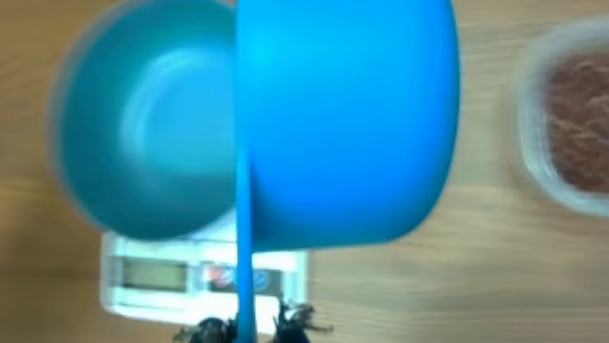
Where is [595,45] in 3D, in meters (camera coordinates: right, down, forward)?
(0.181, -0.079, 0.368)

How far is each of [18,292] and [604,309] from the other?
1.478ft

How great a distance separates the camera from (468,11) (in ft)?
1.447

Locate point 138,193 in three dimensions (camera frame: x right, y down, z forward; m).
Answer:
(-0.123, 0.016, 0.421)

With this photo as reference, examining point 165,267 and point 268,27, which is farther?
point 165,267

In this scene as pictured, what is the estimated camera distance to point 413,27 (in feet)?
0.381

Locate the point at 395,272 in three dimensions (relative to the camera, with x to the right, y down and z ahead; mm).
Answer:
(65, 72, 429)

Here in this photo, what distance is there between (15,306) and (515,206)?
0.410m

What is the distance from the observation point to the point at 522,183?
419 mm

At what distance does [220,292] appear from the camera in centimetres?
43.4

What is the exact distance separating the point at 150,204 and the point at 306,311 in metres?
0.134

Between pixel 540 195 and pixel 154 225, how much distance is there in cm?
26.8

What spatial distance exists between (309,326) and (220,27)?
225 millimetres

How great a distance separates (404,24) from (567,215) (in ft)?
1.118

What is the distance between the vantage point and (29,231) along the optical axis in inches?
19.28

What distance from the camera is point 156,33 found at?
0.412 m

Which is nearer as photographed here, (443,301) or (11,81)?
(443,301)

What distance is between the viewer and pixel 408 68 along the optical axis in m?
0.116

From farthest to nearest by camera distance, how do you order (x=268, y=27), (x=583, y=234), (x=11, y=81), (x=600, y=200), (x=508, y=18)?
(x=11, y=81) > (x=508, y=18) > (x=583, y=234) > (x=600, y=200) > (x=268, y=27)

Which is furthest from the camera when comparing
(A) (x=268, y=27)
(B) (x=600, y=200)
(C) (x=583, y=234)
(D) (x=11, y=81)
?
(D) (x=11, y=81)

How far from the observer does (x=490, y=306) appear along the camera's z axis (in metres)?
0.414

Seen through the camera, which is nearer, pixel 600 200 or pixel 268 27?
pixel 268 27

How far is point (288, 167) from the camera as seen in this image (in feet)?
0.378
